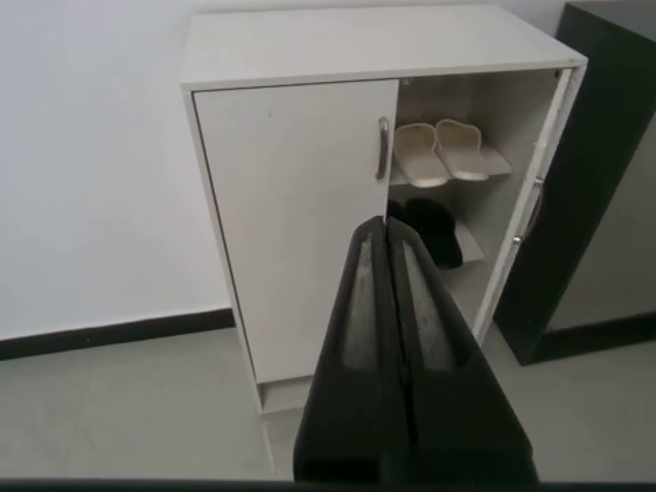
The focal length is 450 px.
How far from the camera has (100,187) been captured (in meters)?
1.00

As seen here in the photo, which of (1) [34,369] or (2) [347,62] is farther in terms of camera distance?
(1) [34,369]

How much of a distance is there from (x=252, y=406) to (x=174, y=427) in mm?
200

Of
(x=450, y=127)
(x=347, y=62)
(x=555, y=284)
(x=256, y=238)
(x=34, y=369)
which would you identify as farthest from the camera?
(x=34, y=369)

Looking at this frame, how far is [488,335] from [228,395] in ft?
2.57

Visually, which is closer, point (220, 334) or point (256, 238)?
point (256, 238)

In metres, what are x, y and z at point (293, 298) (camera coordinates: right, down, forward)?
(-0.067, 0.102, 0.871)

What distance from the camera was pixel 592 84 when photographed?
867mm

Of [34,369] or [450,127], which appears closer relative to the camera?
[450,127]

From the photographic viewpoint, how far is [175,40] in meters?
0.83

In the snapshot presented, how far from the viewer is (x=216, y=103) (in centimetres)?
58.9

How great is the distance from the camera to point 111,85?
0.87 meters

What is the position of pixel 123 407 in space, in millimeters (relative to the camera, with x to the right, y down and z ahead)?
(-536, 426, 1190)

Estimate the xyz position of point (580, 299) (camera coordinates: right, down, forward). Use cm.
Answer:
(62.8, 13.4, 107.9)

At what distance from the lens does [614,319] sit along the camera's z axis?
119.6 cm

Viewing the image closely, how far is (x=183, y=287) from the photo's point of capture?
4.031ft

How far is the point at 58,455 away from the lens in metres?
1.11

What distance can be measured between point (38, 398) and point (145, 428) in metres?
0.31

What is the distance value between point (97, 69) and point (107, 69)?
16 millimetres

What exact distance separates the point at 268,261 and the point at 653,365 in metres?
1.25

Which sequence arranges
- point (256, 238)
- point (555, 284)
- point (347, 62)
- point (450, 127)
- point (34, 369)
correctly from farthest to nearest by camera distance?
point (34, 369), point (555, 284), point (450, 127), point (256, 238), point (347, 62)

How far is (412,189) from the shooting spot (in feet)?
3.74

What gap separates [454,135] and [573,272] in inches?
16.96
